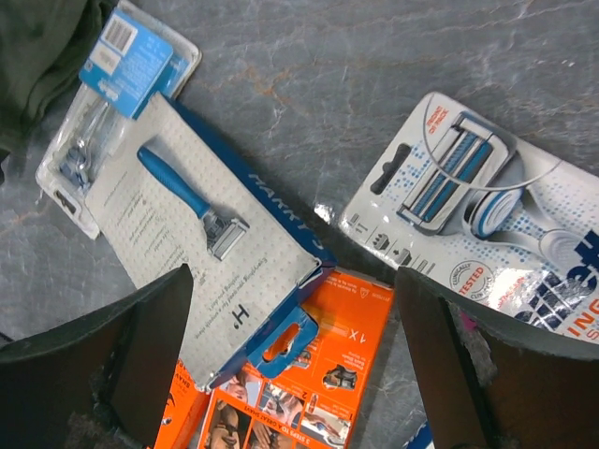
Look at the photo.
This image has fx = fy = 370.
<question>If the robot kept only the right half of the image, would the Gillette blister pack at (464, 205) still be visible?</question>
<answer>Yes.</answer>
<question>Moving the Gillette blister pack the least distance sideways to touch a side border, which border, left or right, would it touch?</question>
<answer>Right.</answer>
